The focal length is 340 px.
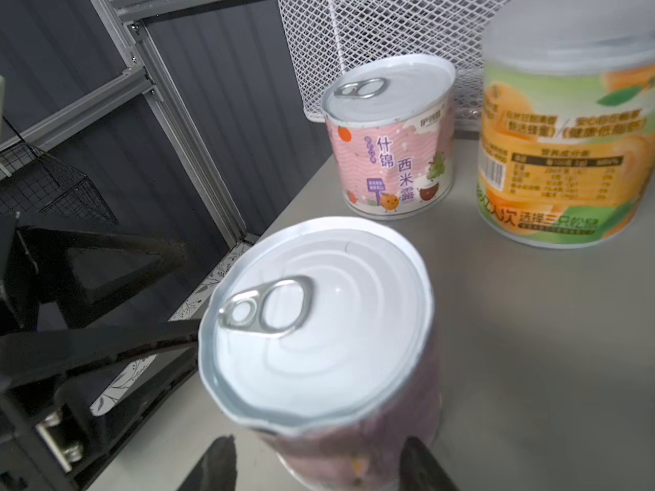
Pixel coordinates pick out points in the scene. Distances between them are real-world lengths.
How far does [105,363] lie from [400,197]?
6.40 inches

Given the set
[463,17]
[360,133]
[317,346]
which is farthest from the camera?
[463,17]

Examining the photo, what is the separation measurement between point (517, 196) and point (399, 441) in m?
0.124

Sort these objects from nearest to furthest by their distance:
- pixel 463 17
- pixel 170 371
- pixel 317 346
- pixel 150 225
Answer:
pixel 317 346
pixel 170 371
pixel 463 17
pixel 150 225

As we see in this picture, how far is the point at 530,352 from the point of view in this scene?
14.1 cm

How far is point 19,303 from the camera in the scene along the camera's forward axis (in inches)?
5.53

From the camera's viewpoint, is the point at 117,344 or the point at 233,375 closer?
the point at 233,375

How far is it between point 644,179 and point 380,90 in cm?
12.8

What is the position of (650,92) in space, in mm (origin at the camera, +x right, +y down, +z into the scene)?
(110, -48, 122)

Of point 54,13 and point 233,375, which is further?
point 54,13

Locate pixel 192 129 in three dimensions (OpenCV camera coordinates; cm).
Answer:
(-27.6, -22.0, 70.0)

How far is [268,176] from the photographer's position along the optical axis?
67.8 centimetres

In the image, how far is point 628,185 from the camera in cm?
14.7

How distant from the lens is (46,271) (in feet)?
0.580

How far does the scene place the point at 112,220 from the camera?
49.2cm

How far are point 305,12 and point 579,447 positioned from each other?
305 mm

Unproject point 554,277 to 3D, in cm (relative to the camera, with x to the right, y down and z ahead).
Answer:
(10.4, 1.4, 16.1)

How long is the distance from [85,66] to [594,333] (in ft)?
2.372

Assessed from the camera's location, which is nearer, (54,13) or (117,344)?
(117,344)

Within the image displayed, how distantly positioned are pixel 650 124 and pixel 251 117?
551 mm

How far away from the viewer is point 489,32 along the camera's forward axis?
152 mm

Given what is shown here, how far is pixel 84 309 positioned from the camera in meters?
0.193

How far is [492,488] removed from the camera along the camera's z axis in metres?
0.113
